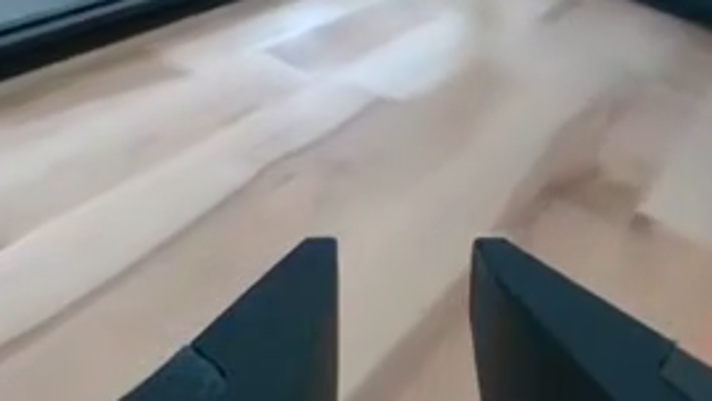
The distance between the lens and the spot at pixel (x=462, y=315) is 13 inches.
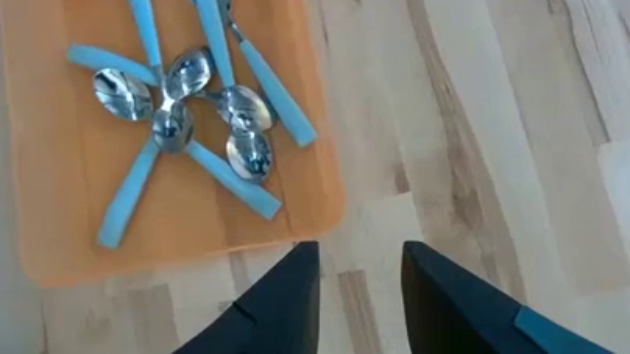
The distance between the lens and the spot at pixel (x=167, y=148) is 14 inches.
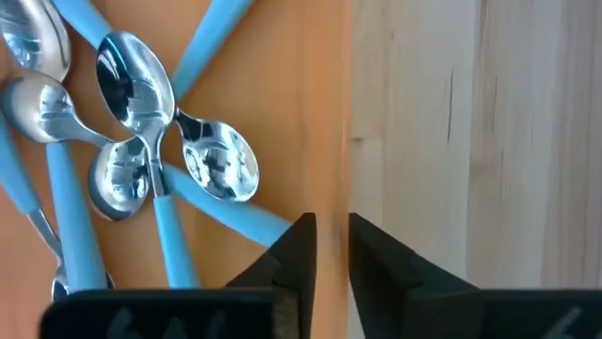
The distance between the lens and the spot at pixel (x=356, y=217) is 4 inches.
